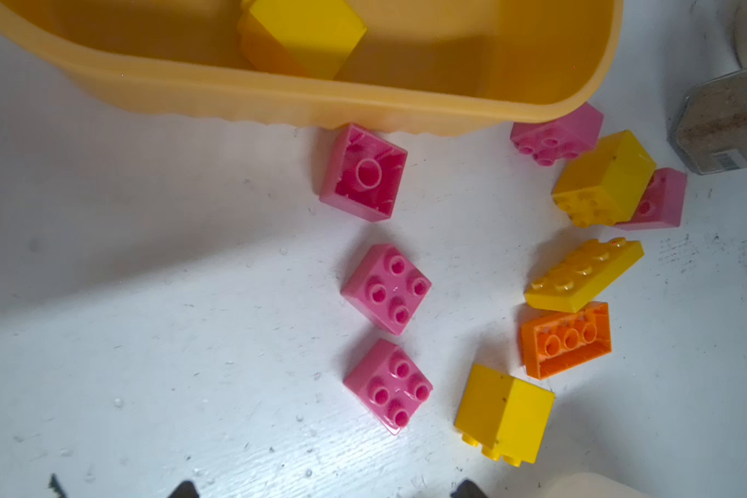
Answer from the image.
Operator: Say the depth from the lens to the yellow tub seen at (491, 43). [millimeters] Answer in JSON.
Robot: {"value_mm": 209}
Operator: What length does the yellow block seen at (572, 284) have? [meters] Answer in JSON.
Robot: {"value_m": 0.065}
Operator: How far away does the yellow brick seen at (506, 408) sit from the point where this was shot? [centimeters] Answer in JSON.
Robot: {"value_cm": 19.7}
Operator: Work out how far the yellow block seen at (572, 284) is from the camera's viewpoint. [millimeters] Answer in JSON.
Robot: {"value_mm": 213}
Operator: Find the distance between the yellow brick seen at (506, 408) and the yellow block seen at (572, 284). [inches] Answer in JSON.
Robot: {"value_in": 3.1}
